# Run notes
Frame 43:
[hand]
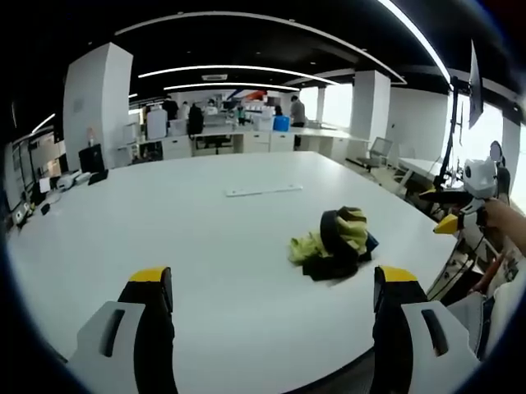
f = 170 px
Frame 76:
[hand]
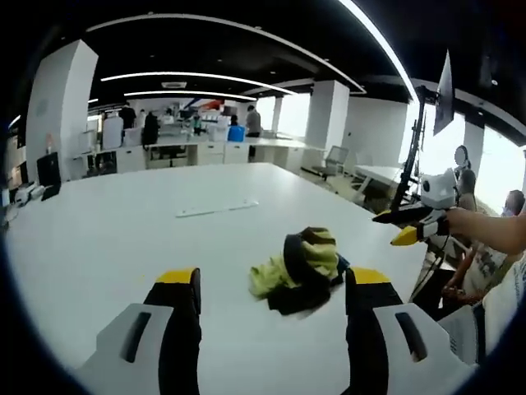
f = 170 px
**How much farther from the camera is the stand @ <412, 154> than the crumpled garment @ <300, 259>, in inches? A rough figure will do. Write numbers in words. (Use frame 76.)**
Fifteen inches.

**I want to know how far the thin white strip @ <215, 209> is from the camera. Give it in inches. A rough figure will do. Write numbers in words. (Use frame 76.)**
Twenty-two inches.

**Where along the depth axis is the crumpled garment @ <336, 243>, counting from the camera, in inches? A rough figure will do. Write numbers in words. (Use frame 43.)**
Thirteen inches.

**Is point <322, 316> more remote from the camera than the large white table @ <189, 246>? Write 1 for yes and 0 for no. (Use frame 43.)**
0

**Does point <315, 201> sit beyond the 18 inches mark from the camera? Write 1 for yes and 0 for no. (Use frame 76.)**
1

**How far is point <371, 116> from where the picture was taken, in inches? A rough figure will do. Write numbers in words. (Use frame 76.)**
One hundred fifty inches.

